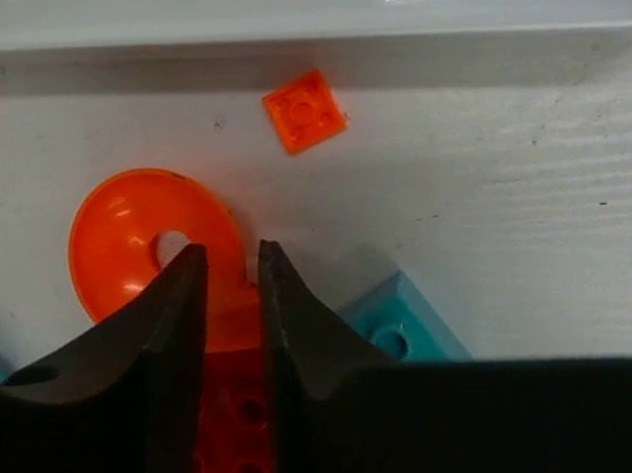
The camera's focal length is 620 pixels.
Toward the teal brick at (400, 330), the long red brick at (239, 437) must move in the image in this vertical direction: up.
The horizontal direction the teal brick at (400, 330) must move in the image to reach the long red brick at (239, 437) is left.
